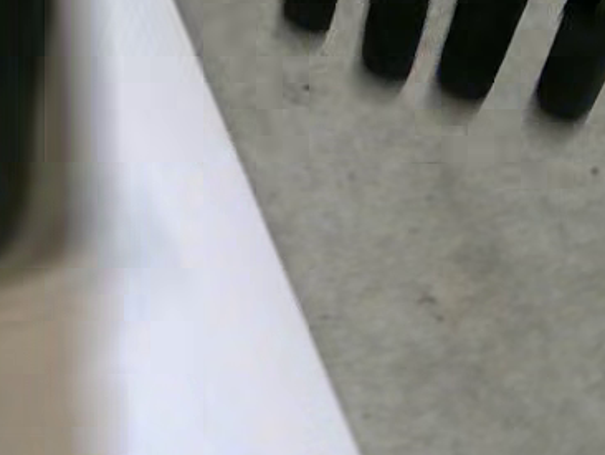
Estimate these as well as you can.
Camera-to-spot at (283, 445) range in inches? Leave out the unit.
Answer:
17.0
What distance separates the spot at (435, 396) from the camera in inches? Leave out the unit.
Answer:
21.9
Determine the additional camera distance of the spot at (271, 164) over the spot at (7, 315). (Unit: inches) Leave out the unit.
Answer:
12.3
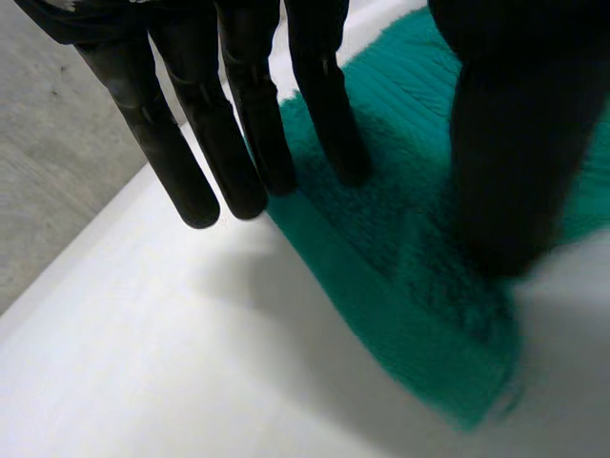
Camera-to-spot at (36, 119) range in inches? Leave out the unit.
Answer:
20.1
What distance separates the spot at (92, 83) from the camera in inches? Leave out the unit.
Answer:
21.8
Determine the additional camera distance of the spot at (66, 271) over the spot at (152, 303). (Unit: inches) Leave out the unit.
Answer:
8.0
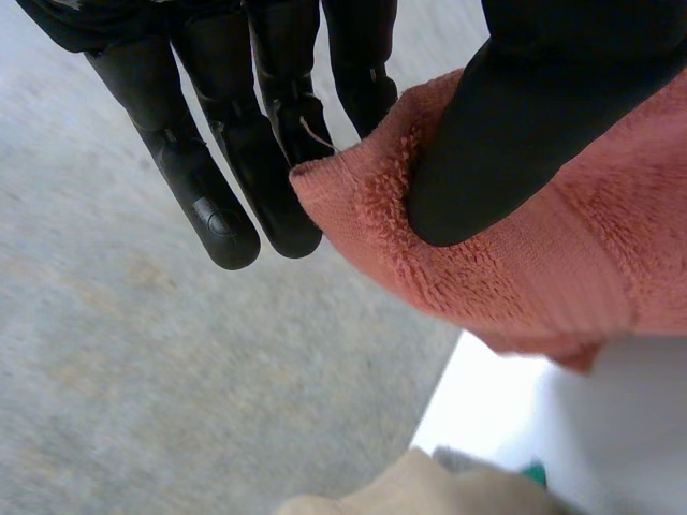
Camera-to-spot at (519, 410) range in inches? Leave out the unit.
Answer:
16.1
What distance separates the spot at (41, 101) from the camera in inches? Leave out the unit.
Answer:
20.4
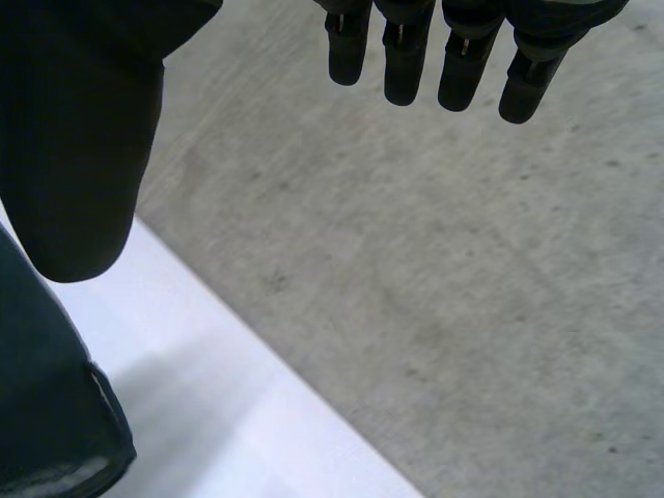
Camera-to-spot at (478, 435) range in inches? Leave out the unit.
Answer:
19.9
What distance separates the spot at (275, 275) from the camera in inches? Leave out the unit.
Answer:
20.7
